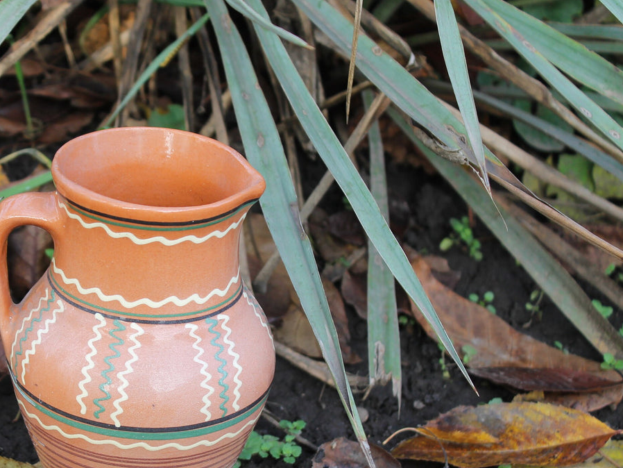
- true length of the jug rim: 0.08 metres
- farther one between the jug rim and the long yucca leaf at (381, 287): The long yucca leaf
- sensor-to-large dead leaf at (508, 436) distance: 0.54 metres
